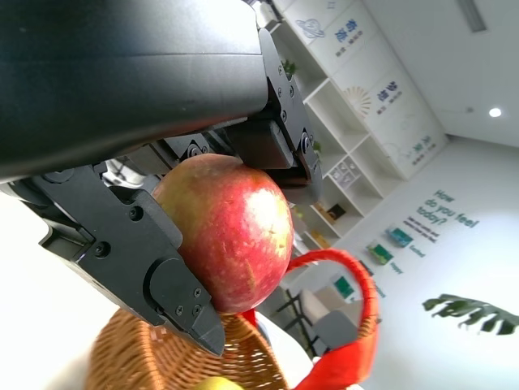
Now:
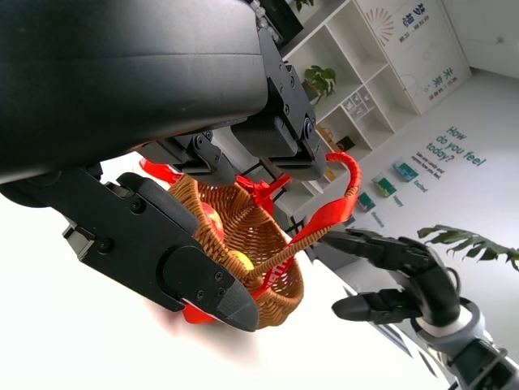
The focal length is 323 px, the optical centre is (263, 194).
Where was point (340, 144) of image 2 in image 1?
[331, 212]
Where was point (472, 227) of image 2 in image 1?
[478, 292]
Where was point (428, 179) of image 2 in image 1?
[424, 244]
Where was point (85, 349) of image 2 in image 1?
out of view
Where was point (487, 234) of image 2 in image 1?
[496, 300]
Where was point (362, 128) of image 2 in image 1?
[351, 195]
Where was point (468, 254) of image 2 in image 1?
[483, 328]
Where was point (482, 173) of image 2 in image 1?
[476, 235]
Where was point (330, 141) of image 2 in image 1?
[321, 210]
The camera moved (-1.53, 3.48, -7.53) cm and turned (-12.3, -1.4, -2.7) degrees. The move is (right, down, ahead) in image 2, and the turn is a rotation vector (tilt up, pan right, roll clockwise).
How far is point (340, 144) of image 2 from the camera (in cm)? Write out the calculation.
Match in image 1: (331, 212)
Lens distortion: small
Corrected for the turn = (331, 212) rotated by (12.3, 1.4, 2.7) degrees = (341, 146)
Disparity in y = 146 − 144 = 2 px, too small to triangulate
Depth ≈ 431.1 cm
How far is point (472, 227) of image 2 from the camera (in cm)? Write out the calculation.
Match in image 1: (478, 292)
Lens distortion: small
Corrected for the turn = (478, 292) rotated by (12.3, 1.4, 2.7) degrees = (477, 231)
Disparity in x = 477 − 472 = 5 px, too small to triangulate
Depth ≈ 270.2 cm
